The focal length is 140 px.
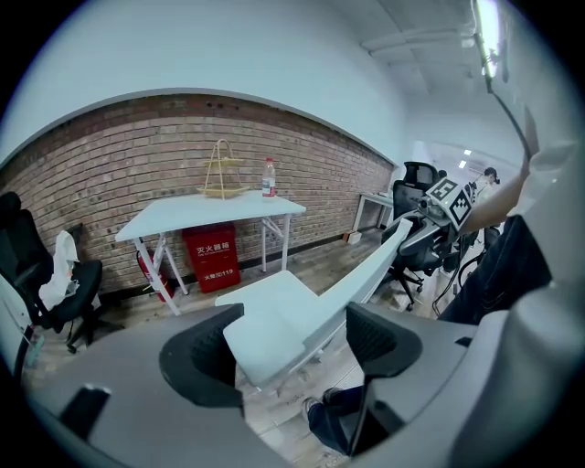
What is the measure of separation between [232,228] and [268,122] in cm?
85.8

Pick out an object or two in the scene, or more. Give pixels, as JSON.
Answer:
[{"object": "chair", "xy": [273, 320]}]

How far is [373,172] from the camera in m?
1.946

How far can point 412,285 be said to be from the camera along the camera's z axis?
1.222 metres

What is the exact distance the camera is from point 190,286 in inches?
39.00

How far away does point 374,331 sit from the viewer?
7.6cm

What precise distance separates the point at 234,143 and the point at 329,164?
99.4 cm

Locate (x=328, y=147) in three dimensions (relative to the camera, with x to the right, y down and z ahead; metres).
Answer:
(0.360, -0.936, 1.286)

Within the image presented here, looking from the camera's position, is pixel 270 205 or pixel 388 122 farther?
pixel 388 122

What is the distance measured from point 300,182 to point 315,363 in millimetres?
1429

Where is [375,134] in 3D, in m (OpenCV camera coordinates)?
(1.066, -1.344, 1.427)

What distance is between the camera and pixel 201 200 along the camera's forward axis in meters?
0.669

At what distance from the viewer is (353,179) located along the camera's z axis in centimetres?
172.6

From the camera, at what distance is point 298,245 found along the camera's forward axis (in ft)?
5.389

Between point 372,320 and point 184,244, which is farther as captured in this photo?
point 184,244

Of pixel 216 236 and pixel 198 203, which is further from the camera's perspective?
pixel 216 236

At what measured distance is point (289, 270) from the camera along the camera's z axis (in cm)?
136.8

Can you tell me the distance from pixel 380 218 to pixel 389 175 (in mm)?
932
